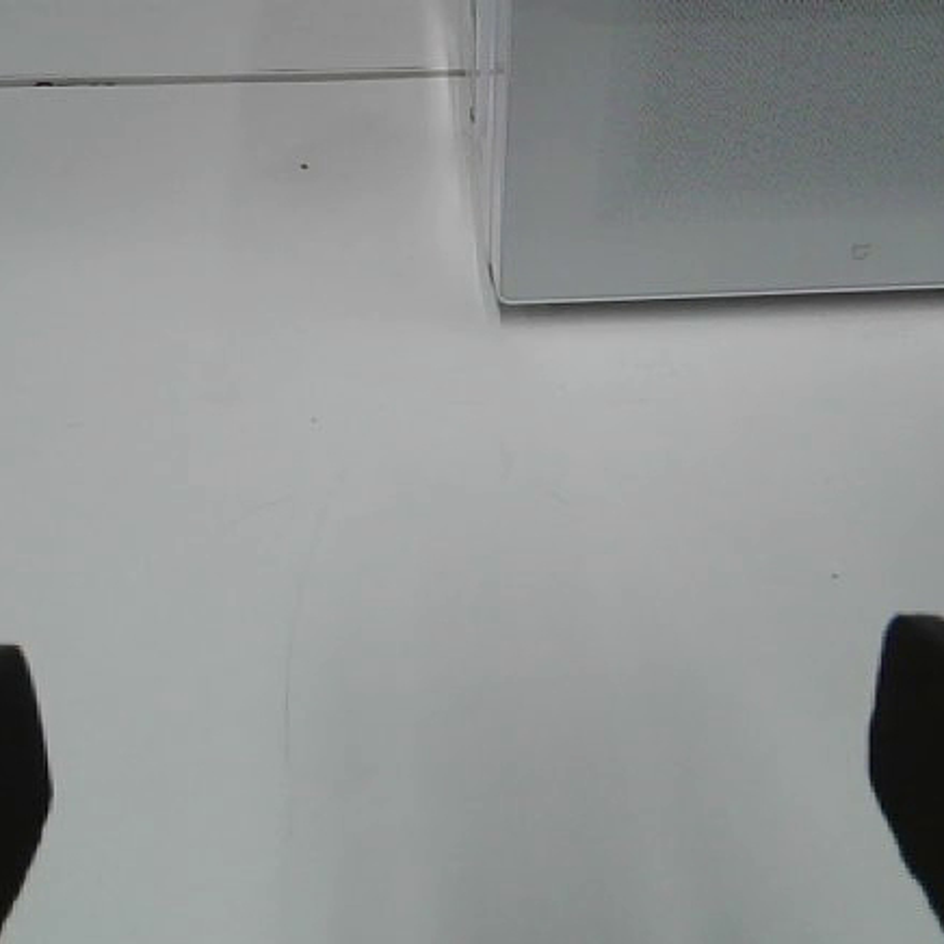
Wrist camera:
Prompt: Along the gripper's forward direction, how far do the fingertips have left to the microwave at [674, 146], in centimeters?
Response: 37.2cm in the pointing direction.

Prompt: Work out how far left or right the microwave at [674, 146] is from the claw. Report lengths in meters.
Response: For the microwave at [674, 146]: 0.096m to the right.

